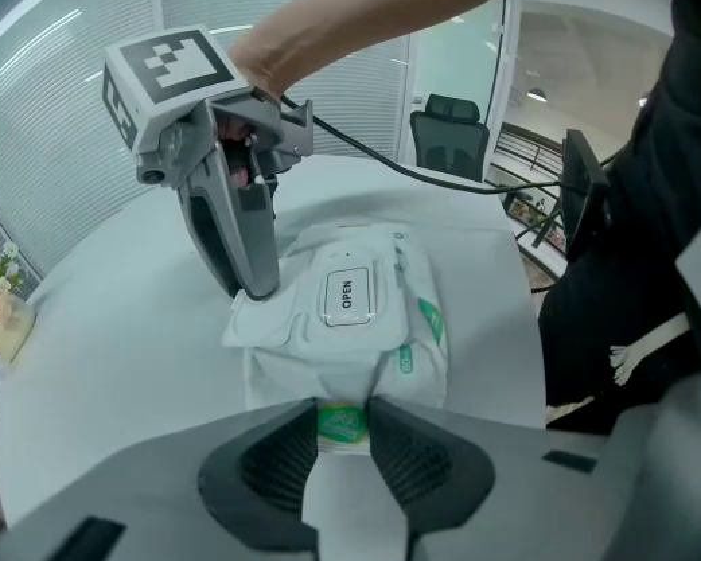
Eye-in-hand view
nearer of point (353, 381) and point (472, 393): point (353, 381)
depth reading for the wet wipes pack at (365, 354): 0.11 m
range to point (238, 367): 0.14 m
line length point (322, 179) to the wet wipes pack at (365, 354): 0.42 m
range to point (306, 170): 0.48 m
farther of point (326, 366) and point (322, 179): point (322, 179)
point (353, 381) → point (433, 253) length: 0.20 m
